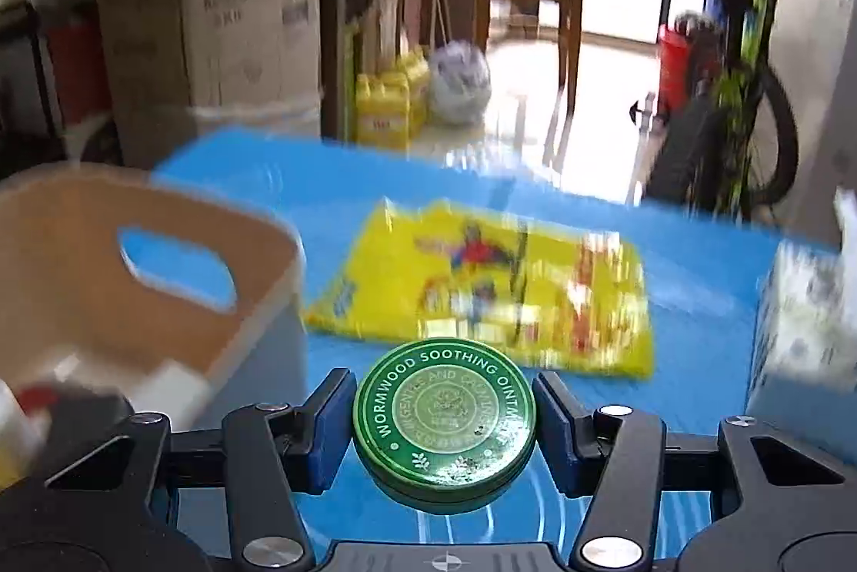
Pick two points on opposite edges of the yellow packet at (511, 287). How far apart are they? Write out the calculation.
Physical span ≈ 20.7 cm
Endpoints: (347, 261), (647, 310)
Span in pixels = √((647 - 347)² + (310 - 261)²) = 304 px
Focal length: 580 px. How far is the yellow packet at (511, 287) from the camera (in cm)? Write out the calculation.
Distance = focal length · physical span / span in pixels = 580 · 20.7 / 304 = 39.5 cm
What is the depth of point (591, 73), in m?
2.477
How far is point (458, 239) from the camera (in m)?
0.420
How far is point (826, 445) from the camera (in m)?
0.268
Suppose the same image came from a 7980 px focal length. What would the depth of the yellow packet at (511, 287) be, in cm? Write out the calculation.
Distance = focal length · physical span / span in pixels = 7980 · 20.7 / 304 = 543.4 cm
